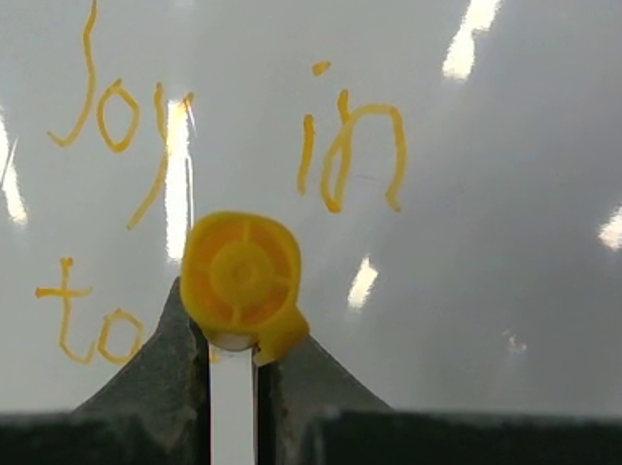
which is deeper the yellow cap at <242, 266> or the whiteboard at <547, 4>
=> I think the whiteboard.
